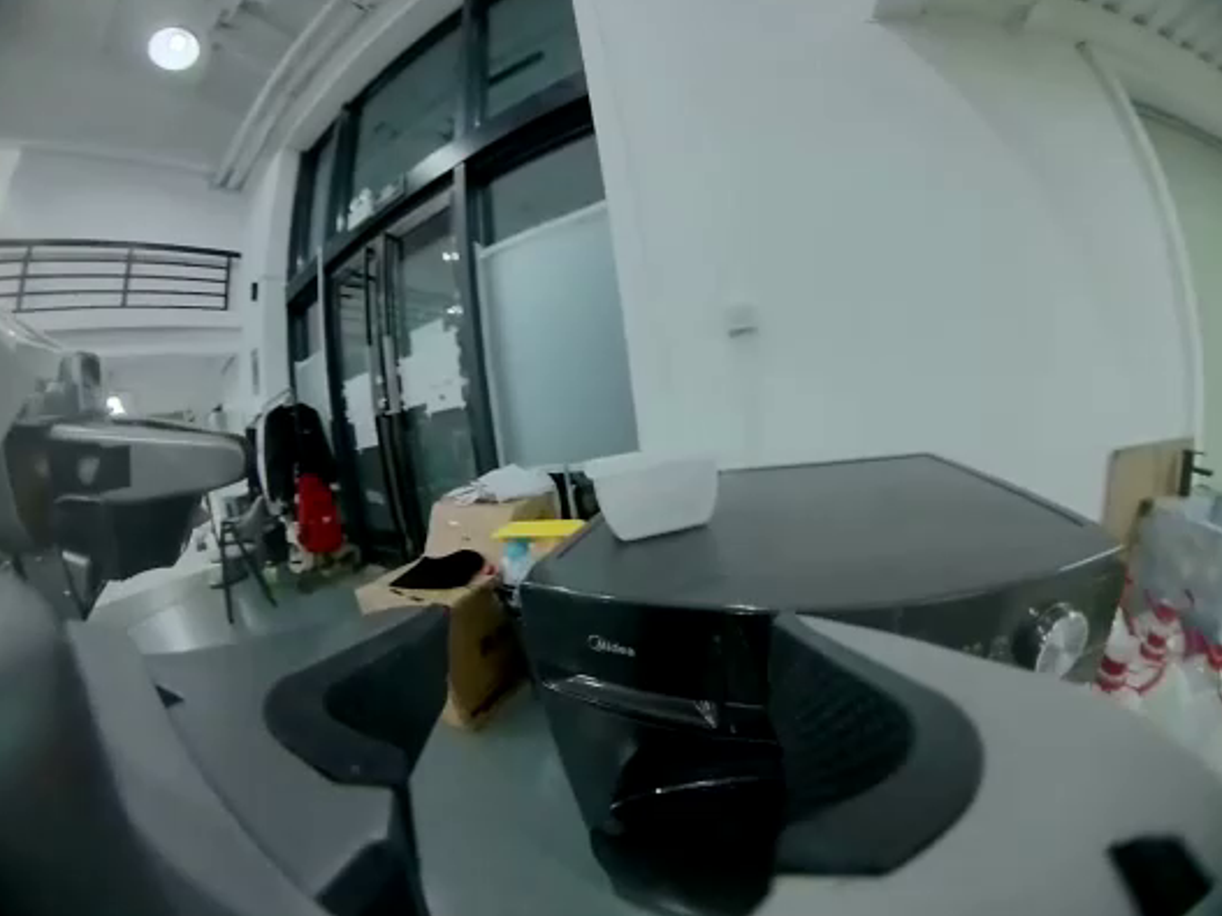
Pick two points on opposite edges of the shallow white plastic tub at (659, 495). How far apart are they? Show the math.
Actual size ≈ 14.9 cm
Edges: (598, 503), (716, 479)
Size in the image = sqrt((716 - 598)^2 + (503 - 479)^2) = 120 px
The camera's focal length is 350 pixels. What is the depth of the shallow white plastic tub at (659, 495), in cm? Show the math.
Distance from the camera = focal length * actual size / size in the image = 350 * 14.9 / 120 = 43.5 cm
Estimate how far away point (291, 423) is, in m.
2.102
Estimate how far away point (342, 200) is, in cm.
236.1
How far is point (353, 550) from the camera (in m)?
2.386
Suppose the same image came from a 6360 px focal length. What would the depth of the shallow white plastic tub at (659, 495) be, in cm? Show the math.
Distance from the camera = focal length * actual size / size in the image = 6360 * 14.9 / 120 = 789.7 cm
